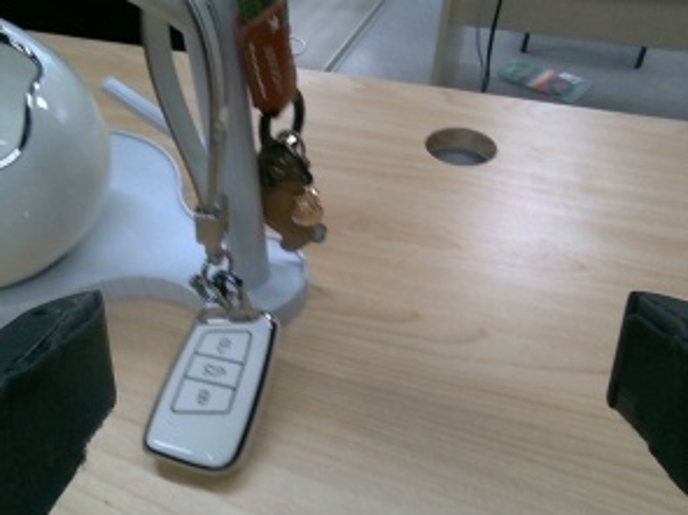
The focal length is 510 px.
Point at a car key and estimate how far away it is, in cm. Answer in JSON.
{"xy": [201, 425], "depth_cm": 19.2}
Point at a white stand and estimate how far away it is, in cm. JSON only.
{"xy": [136, 262], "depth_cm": 26.4}
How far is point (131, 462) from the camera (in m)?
0.204
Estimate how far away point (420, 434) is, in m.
0.209
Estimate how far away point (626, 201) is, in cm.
31.0
